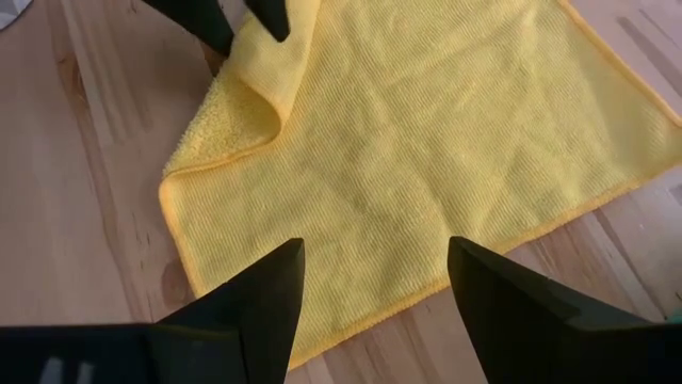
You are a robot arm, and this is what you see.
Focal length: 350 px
- To aim straight at the yellow towel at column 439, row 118, how far up or down in the gripper frame should the gripper travel? In inches, please. No need to be exact. Count down as positive.
= -1
- How far apart sideways are the gripper tips and the yellow towel, and in what direction? In inches, please. No need to be exact. Count left as positive.
= -2
- Suppose you drive the end effector forward by 11 in. Would you still come up short of the yellow towel?
= No
